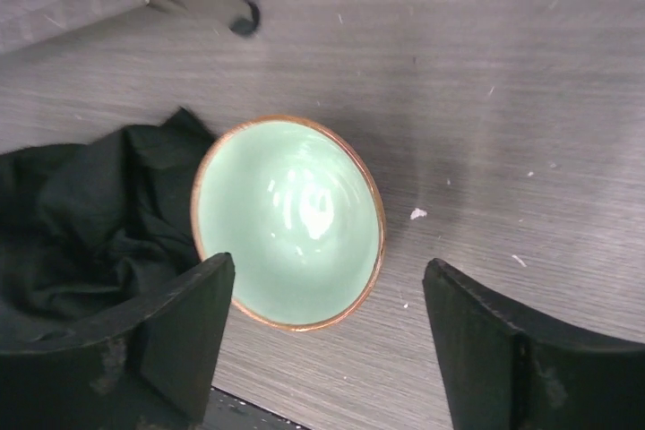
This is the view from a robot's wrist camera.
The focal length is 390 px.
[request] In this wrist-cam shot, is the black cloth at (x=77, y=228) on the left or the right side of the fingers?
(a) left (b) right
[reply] (a)
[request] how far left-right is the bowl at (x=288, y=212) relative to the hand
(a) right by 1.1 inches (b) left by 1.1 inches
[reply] (b)
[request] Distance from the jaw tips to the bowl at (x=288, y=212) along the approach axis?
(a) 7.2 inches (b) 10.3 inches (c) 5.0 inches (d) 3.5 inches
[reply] (d)
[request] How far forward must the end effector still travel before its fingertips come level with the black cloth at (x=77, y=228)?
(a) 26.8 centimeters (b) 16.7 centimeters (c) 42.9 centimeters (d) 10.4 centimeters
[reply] (d)
